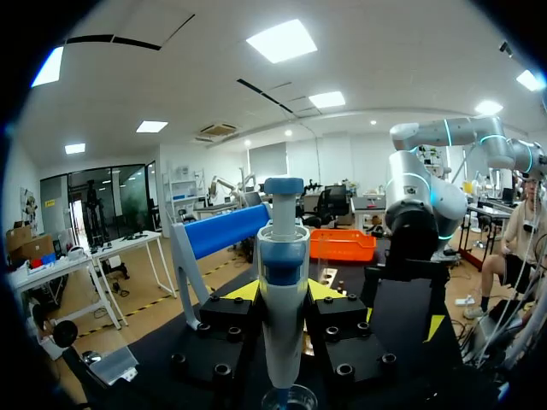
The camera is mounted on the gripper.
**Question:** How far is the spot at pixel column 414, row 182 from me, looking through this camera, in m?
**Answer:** 0.25 meters.

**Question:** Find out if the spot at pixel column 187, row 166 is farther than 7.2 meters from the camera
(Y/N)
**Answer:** N.

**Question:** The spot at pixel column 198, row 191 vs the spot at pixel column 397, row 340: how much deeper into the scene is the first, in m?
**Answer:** 4.57 meters.

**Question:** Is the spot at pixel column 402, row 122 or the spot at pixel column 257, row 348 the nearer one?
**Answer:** The spot at pixel column 257, row 348.

